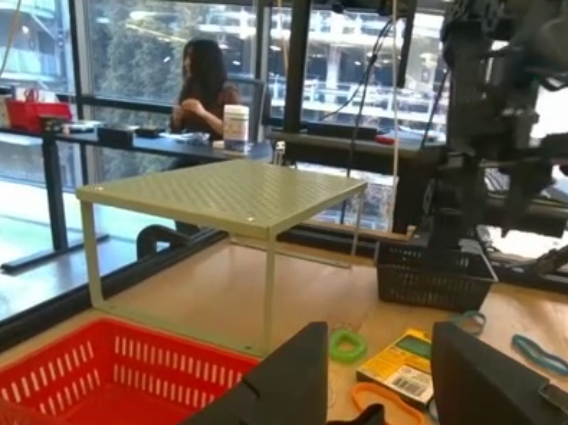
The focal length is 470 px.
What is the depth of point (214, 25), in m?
3.113
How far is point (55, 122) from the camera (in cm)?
234.2
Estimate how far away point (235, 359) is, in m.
0.330
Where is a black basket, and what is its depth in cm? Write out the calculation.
Location: (440, 279)
Opposite edges: (377, 272), (491, 284)
Size in pixels = sqrt((491 - 377)**2 + (284 - 272)**2) = 115 px
Physical size ~ 14.0 cm
Depth = focal length * physical size / size in pixels = 470 * 14.0 / 115 = 57.2 cm
